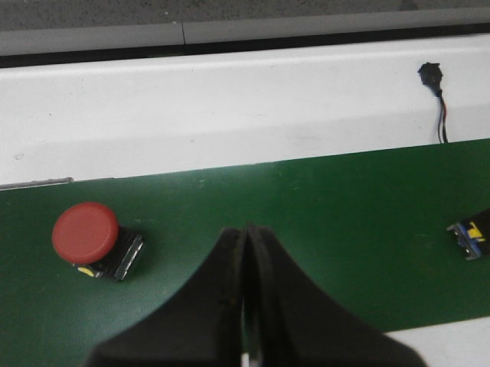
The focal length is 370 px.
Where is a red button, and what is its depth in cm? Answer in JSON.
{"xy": [86, 231], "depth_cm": 25.0}
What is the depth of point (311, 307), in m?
0.073
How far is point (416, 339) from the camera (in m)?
0.342
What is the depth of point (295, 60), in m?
0.461
